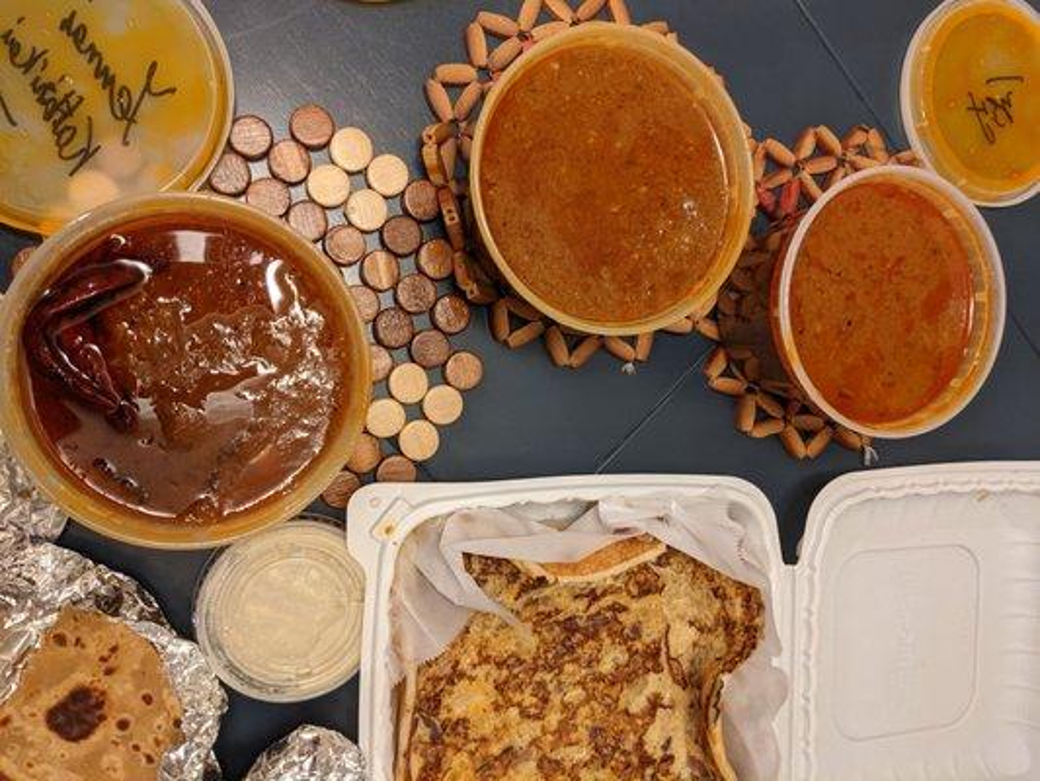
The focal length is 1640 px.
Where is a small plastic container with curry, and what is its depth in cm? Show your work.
Pixel: (890, 301)
Opposite edges: (880, 436), (898, 166)
Apparent span = √((898 − 880)² + (436 − 166)²) = 271 px
Real span ≈ 12.7 cm
Distance = focal length × real span ÷ apparent span = 1640 × 12.7 ÷ 271 = 76.9 cm
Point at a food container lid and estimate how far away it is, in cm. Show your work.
Pixel: (283, 612)
Opposite edges: (250, 696), (319, 520)
Apparent span = √((319 − 250)² + (696 − 520)²) = 189 px
Real span ≈ 8.5 cm
Distance = focal length × real span ÷ apparent span = 1640 × 8.5 ÷ 189 = 73.8 cm
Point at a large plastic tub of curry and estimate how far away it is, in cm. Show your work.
Pixel: (611, 180)
Opposite edges: (580, 28), (642, 328)
Apparent span = √((642 − 580)² + (328 − 28)²) = 306 px
Real span ≈ 13.5 cm
Distance = focal length × real span ÷ apparent span = 1640 × 13.5 ÷ 306 = 72.4 cm
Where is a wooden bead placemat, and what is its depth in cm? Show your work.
Pixel: (373, 272)
Opposite edges: (299, 108), (436, 452)
Apparent span = √((436 − 299)² + (452 − 108)²) = 370 px
Real span ≈ 17.0 cm
Distance = focal length × real span ÷ apparent span = 1640 × 17.0 ÷ 370 = 75.4 cm
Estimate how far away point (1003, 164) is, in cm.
83.7
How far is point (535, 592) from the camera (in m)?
0.75
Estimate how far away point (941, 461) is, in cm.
84.0
